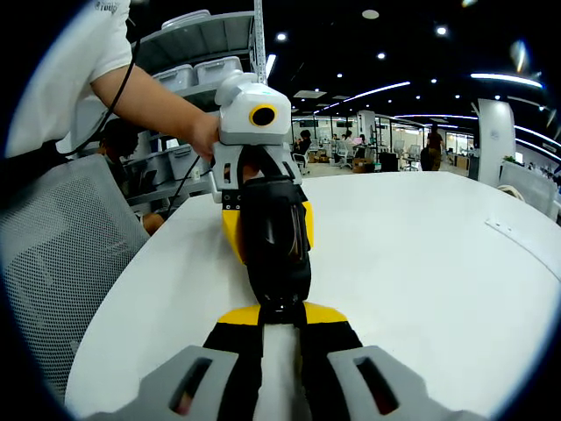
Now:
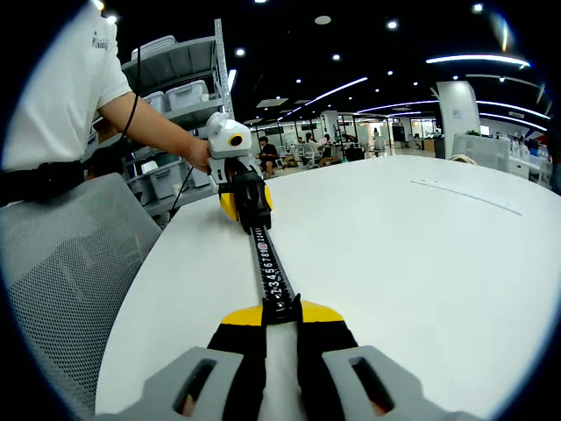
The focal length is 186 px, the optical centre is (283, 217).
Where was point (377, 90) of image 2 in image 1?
[418, 97]
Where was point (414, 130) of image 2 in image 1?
[448, 144]
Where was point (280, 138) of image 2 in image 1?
[314, 131]
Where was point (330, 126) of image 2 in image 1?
[367, 127]
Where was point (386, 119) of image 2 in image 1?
[422, 128]
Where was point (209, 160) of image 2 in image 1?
[214, 146]
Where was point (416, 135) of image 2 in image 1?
[450, 149]
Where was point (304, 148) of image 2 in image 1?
[338, 145]
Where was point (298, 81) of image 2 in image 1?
[339, 75]
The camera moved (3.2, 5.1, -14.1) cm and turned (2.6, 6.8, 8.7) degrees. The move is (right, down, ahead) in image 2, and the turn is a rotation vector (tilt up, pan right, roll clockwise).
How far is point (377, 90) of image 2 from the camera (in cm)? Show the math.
Match in image 1: (418, 97)
Lens distortion: too large to triangulate
Depth by eye ≈ 415.0 cm
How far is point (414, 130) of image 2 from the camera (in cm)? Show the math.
Match in image 1: (448, 144)
Lens distortion: too large to triangulate
Depth by eye ≈ 452.7 cm
